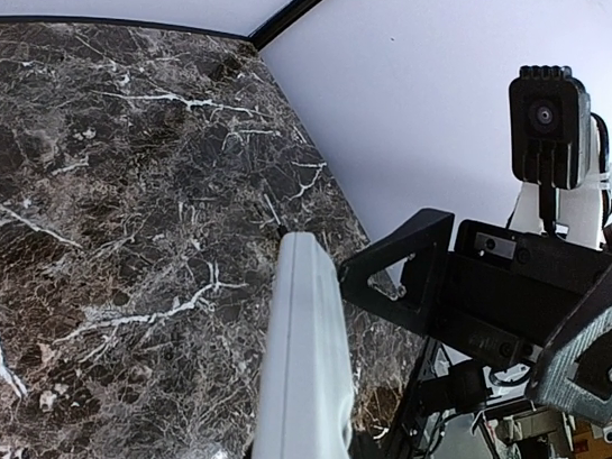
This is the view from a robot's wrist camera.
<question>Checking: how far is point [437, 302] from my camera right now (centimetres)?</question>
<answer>Approx. 19.4 cm.</answer>
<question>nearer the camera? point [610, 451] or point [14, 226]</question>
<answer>Point [14, 226].</answer>
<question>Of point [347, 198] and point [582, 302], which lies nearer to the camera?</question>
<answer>Point [582, 302].</answer>
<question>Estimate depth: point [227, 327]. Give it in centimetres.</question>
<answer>Approx. 38.6 cm.</answer>
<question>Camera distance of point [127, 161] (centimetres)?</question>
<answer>Approx. 37.2 cm.</answer>
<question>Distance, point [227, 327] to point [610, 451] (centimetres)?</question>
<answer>Approx. 519.2 cm.</answer>
